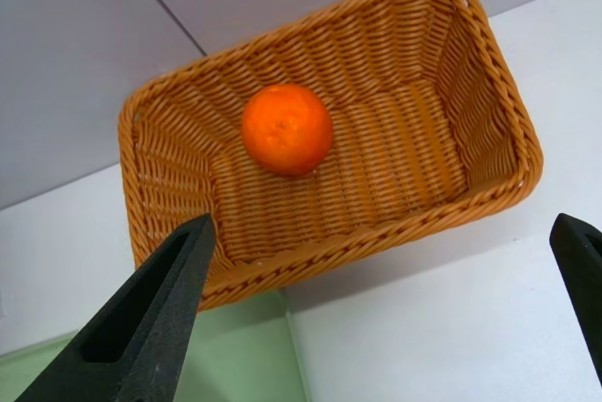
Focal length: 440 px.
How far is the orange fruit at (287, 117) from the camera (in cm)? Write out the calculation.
Actual span: about 6.8 cm
Opposite edges: (287, 84), (287, 175)
Apparent span = 175 - 84 = 91 px
Depth = focal length * actual span / apparent span = 440 * 6.8 / 91 = 32.9 cm
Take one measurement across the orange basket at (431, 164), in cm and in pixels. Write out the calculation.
Actual span: about 29.2 cm
Opposite edges: (127, 208), (510, 75)
Apparent span = sqrt((510 - 127)^2 + (208 - 75)^2) = 405 px
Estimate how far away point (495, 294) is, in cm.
35.0
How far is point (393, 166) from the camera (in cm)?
37.6
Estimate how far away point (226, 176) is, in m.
0.410
